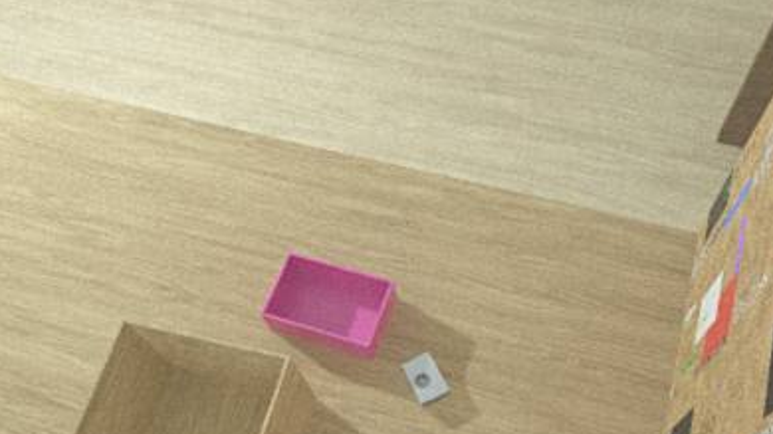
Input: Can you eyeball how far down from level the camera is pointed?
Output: around 59 degrees
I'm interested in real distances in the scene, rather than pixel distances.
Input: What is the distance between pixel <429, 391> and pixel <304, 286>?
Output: around 28 centimeters
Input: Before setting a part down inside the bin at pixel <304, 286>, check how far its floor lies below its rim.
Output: around 6 centimeters
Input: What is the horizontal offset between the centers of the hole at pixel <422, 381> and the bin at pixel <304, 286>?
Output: around 19 centimeters
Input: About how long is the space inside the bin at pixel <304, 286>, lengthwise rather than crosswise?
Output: around 17 centimeters
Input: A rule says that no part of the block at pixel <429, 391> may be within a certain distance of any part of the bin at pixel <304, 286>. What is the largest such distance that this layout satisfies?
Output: around 5 centimeters
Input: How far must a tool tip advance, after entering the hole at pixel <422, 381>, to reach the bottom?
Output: around 2 centimeters
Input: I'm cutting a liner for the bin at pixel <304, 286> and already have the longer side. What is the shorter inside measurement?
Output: around 11 centimeters
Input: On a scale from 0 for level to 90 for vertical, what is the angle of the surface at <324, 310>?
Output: around 0 degrees
